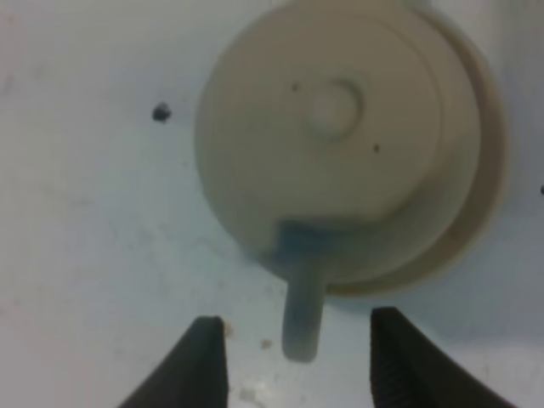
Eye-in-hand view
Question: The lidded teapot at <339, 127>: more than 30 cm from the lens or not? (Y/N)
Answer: N

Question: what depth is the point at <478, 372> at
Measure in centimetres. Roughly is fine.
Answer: Maybe 19 cm.

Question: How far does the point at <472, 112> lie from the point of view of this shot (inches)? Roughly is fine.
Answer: I'd say 6 in.

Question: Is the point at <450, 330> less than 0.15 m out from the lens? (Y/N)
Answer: N

